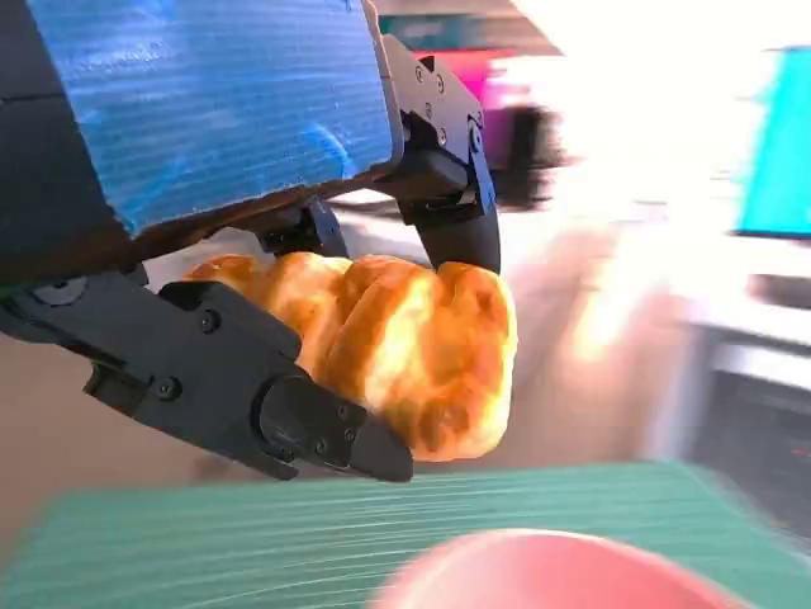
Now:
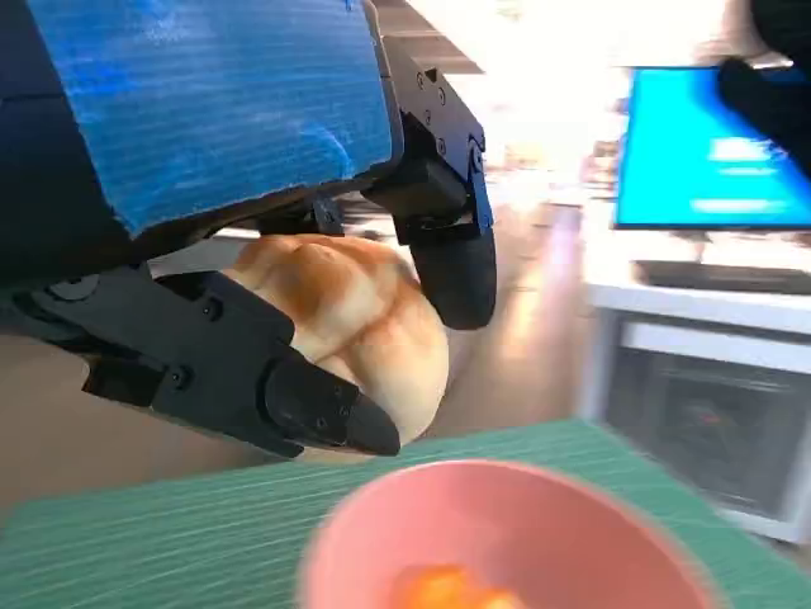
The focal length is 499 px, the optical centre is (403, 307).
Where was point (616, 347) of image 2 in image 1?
[707, 368]
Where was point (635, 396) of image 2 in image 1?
[725, 425]
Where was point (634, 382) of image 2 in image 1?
[725, 409]
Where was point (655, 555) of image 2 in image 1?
out of view
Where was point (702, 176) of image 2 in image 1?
out of view
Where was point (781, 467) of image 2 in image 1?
out of view
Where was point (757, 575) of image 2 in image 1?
out of view
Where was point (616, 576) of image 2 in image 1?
out of view
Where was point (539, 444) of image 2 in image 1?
[624, 490]
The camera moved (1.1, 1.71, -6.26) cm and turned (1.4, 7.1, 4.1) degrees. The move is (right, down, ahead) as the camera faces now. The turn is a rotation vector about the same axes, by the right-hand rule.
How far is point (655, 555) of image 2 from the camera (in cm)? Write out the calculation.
In image 1: out of view, so can't triangulate
Depth by eye ≈ 25.1 cm
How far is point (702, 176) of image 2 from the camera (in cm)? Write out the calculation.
In image 1: out of view, so can't triangulate
Depth by eye ≈ 97.1 cm
